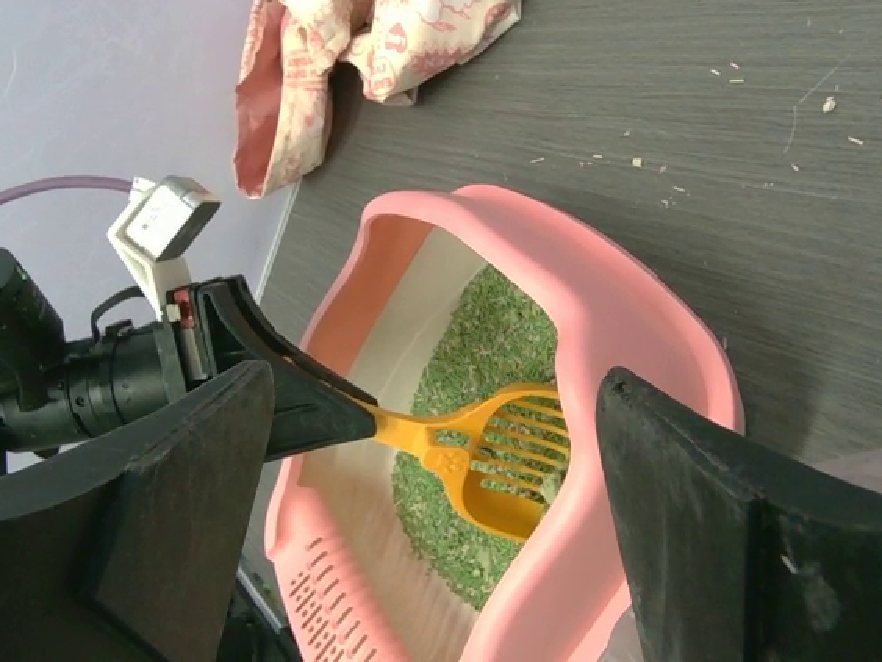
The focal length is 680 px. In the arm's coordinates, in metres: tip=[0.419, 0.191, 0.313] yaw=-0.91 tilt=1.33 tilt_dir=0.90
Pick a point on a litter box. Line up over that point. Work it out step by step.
Litter box: at (376, 611)
Where the gripper would land: (827, 472)
Offset right in the image ≈ -0.281 m
Offset up in the image ≈ -0.077 m
Image right, in the arm's axes = (cos(yaw), sin(yaw)) = (cos(-0.91), sin(-0.91)) = (0.614, -0.790)
Image up, in the arm's axes = (-sin(yaw), cos(yaw)) = (0.790, 0.614)
Move = offset right · image right + offset up · image up = -0.281 · (0.614, -0.790) + (-0.077) · (0.790, 0.614) = (-0.233, 0.175) m
New position = tip + move = (0.419, 0.191) + (-0.233, 0.175) = (0.186, 0.366) m
Distance to move = √((-0.233)² + 0.175²) = 0.291 m
Already lined up (within 0.02 m)? 0.291 ≥ 0.02, so no
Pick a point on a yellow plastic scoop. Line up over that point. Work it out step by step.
Yellow plastic scoop: at (494, 446)
Where the gripper would land: (827, 472)
Offset right in the image ≈ -0.156 m
Offset up in the image ≈ 0.021 m
Image right, in the arm's axes = (cos(yaw), sin(yaw)) = (cos(-0.91), sin(-0.91)) = (0.614, -0.790)
Image up, in the arm's axes = (-sin(yaw), cos(yaw)) = (0.790, 0.614)
Move = offset right · image right + offset up · image up = -0.156 · (0.614, -0.790) + 0.021 · (0.790, 0.614) = (-0.079, 0.136) m
New position = tip + move = (0.419, 0.191) + (-0.079, 0.136) = (0.340, 0.327) m
Distance to move = √((-0.079)² + 0.136²) = 0.157 m
Already lined up (within 0.02 m)? 0.157 ≥ 0.02, so no
